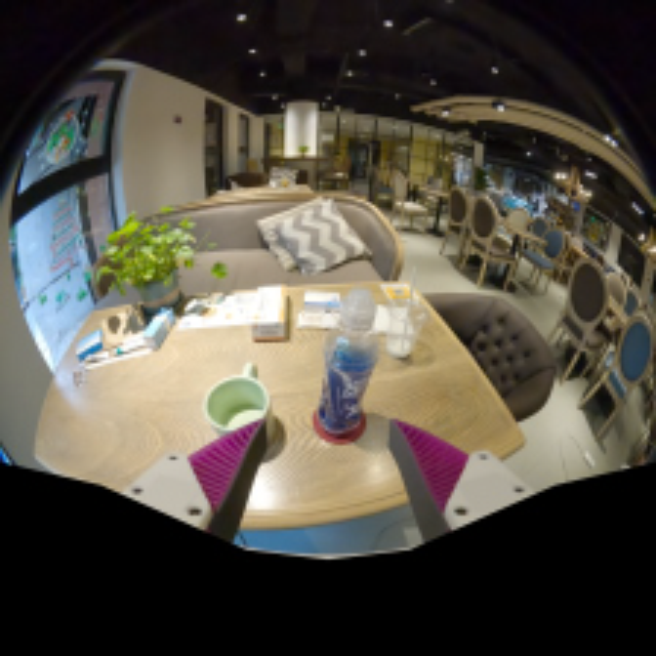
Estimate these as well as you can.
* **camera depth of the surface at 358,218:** 1.438 metres
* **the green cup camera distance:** 0.392 metres
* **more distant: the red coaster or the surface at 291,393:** the surface at 291,393
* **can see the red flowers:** false
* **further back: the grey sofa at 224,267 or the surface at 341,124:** the surface at 341,124
